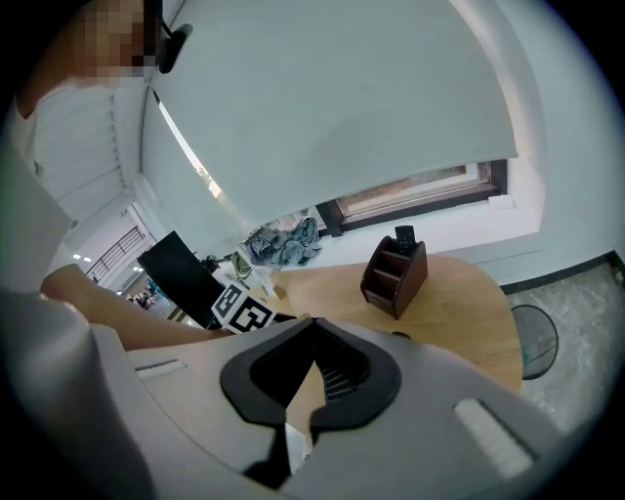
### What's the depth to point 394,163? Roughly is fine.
approximately 486 millimeters

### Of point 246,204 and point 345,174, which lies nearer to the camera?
point 345,174

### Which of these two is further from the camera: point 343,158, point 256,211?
point 256,211

